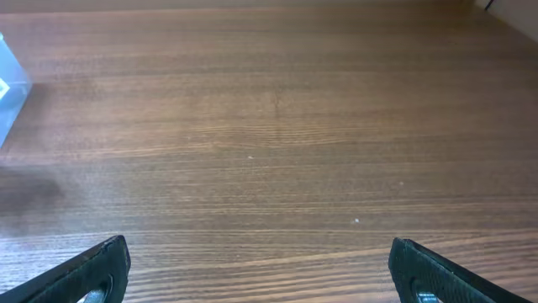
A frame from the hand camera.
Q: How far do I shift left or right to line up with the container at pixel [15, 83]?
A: Maybe 31.5 centimeters to the left.
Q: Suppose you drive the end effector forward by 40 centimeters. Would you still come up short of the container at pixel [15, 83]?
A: No
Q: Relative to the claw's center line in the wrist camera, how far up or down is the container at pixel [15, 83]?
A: Offset is 0.7 centimeters up.
